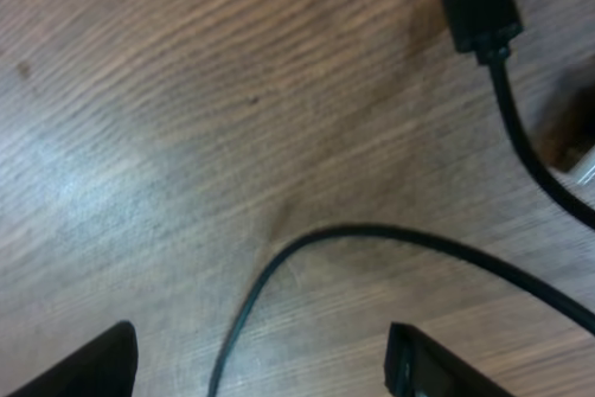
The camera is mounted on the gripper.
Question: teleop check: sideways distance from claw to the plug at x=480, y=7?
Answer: right 5.5 centimeters

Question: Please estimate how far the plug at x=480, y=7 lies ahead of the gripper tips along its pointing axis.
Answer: around 3.9 centimeters

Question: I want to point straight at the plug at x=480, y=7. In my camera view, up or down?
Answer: up

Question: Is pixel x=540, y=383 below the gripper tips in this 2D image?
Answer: yes

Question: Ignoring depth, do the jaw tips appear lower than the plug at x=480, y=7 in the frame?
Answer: yes

